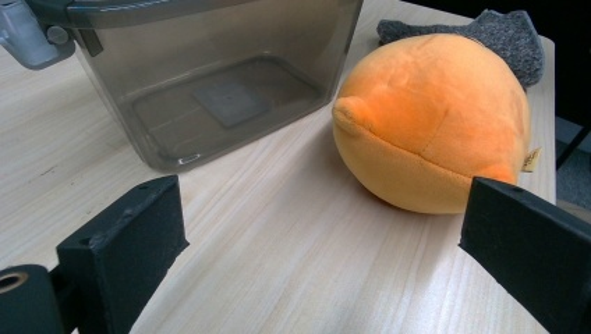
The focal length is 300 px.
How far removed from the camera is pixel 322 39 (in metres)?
0.24

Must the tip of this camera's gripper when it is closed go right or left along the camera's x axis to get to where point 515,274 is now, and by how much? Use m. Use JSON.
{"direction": "right", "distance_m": 0.046}

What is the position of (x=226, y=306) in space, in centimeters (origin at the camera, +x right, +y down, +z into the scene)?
(-3.9, 8.0, 17.2)

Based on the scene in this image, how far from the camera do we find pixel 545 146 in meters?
0.29

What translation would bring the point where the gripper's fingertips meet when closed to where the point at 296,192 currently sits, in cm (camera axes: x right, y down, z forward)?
(-0.9, 1.2, 11.7)

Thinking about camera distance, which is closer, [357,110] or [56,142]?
[357,110]

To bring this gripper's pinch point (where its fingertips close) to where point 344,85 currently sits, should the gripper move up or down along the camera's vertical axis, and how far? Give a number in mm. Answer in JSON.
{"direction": "up", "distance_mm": 62}

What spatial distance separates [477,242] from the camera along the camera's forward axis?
0.09m

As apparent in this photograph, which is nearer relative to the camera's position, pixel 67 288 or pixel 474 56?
pixel 67 288

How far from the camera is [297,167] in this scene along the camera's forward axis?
0.814ft

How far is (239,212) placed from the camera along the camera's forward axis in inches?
8.49

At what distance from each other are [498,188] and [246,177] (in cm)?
18.3

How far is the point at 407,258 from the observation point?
0.653 feet

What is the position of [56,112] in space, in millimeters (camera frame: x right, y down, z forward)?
(-221, -51, 278)

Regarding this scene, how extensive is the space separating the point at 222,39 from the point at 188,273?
0.469ft

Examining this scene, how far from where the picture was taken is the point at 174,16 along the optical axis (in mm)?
148

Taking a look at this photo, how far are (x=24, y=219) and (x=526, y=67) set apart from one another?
47.6 cm

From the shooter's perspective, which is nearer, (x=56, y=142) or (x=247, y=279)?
(x=247, y=279)

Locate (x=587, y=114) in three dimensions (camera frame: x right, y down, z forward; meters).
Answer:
(1.029, -0.186, 1.060)

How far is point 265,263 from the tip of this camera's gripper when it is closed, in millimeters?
98

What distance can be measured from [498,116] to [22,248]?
0.29m

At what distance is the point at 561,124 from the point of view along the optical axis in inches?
47.27

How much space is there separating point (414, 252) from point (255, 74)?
0.17m

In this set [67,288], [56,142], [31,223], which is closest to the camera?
[67,288]

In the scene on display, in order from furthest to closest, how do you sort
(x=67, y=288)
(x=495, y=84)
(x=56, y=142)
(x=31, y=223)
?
(x=56, y=142)
(x=31, y=223)
(x=495, y=84)
(x=67, y=288)

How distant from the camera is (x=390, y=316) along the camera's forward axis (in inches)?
6.84

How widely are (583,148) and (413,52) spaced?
1.58 metres
